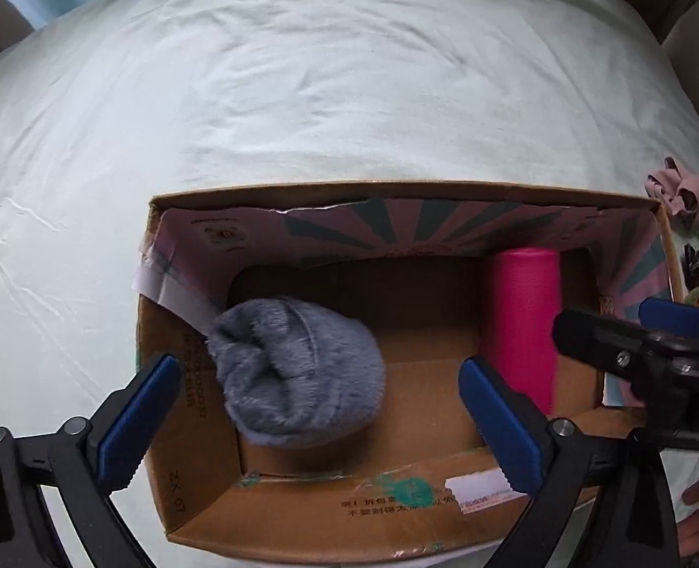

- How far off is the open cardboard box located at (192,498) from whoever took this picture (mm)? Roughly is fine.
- Approximately 134 millimetres
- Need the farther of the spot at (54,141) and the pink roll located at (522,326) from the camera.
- The spot at (54,141)
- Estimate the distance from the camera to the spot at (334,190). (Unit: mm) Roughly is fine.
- Approximately 143 millimetres
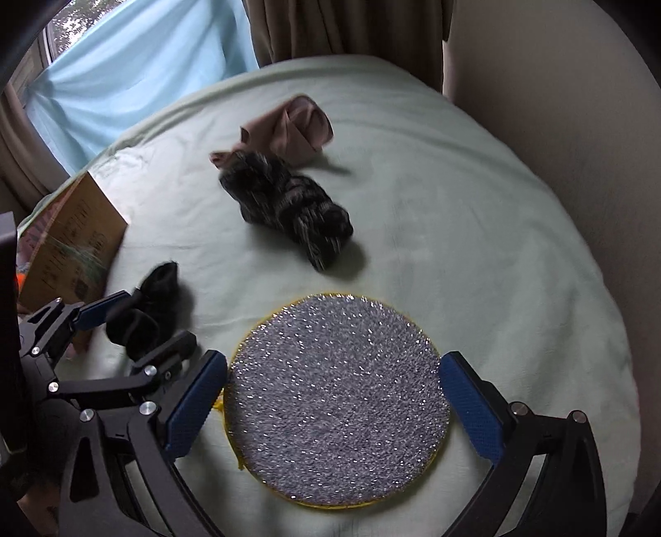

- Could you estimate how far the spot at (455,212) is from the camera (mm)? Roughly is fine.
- Approximately 173 millimetres
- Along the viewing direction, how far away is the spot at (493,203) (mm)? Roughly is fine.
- Approximately 172 millimetres
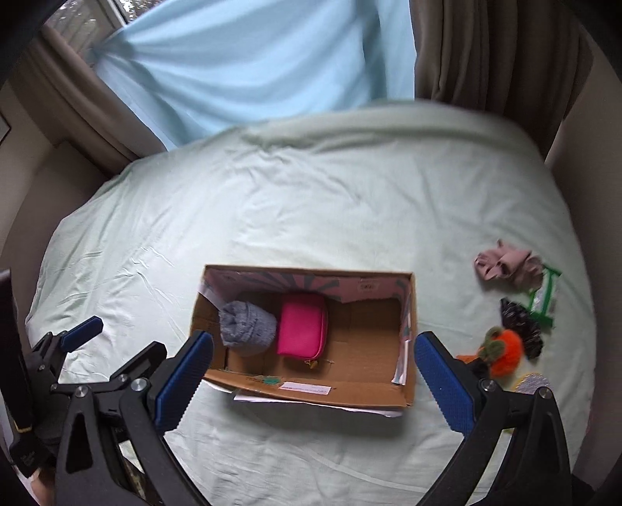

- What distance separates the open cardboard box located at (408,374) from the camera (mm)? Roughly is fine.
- Approximately 245 millimetres
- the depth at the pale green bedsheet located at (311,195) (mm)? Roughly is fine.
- Approximately 493 millimetres
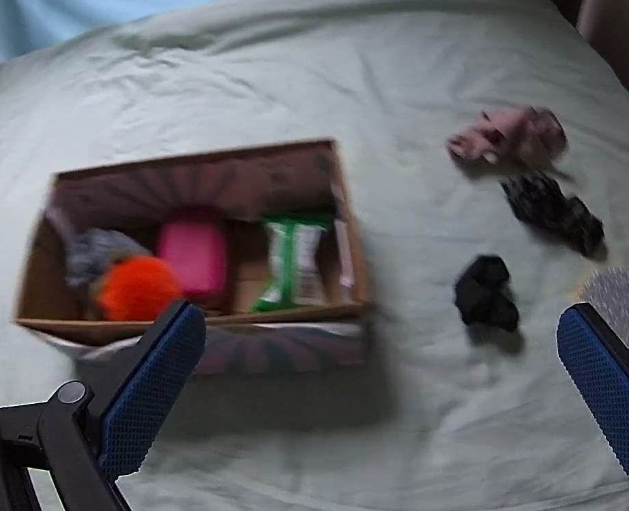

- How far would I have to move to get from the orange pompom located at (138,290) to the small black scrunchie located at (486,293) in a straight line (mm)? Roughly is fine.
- Approximately 297 millimetres
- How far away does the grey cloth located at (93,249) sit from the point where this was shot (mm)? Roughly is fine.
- Approximately 359 millimetres
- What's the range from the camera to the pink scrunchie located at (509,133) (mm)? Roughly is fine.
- Approximately 420 millimetres
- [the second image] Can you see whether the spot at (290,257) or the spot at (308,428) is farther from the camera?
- The spot at (290,257)
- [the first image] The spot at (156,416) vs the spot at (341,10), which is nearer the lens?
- The spot at (156,416)
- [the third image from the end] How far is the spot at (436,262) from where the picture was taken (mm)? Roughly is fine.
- Approximately 154 millimetres
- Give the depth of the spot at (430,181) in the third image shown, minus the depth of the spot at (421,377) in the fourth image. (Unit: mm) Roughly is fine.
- 85 millimetres
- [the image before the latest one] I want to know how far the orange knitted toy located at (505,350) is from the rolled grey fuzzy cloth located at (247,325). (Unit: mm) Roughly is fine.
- Approximately 379 millimetres
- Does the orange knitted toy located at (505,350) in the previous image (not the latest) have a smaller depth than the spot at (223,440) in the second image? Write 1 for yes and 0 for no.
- 0
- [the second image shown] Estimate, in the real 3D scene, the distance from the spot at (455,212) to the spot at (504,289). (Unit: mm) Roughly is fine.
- Approximately 71 millimetres
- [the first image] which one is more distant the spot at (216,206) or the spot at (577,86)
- The spot at (577,86)
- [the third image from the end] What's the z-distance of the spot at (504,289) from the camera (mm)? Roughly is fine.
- Approximately 135 millimetres
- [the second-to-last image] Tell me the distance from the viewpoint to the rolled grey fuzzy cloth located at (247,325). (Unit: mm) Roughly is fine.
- Approximately 332 millimetres
